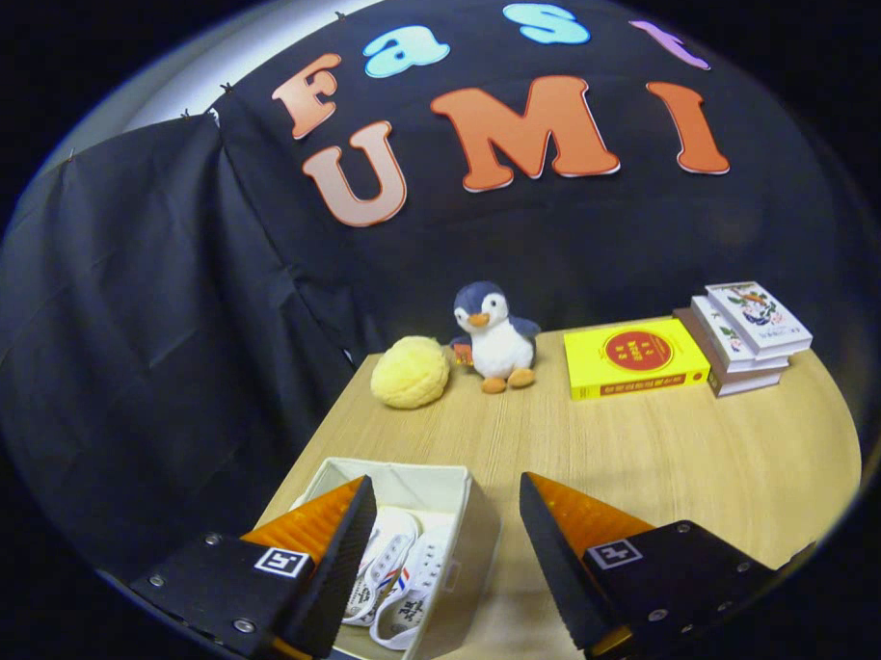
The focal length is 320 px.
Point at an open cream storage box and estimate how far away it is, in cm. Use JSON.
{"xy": [465, 533], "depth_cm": 23.5}
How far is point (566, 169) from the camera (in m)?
0.522
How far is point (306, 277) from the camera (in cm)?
92.9
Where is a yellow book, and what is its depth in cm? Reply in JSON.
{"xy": [633, 357], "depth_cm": 49.2}
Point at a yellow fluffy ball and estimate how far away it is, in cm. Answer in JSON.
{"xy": [410, 372], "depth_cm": 58.2}
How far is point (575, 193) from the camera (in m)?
0.552
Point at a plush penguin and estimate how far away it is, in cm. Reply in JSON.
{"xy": [494, 337], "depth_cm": 56.8}
